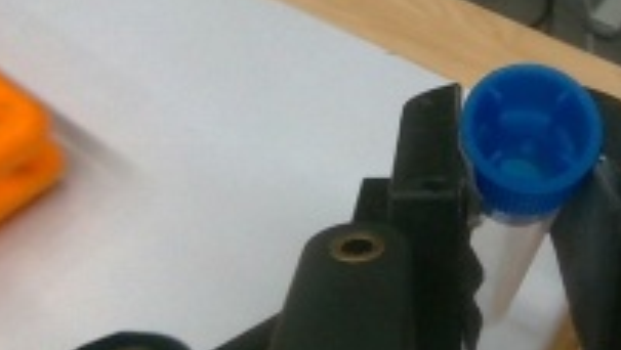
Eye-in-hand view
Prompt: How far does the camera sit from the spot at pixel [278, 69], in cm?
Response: Roughly 37.3 cm.

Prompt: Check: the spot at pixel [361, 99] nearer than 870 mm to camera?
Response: yes

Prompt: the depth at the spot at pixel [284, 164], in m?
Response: About 0.330 m from the camera.

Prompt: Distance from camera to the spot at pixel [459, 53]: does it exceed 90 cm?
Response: no

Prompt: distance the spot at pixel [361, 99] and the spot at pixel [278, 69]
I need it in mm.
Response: My estimate is 51 mm.

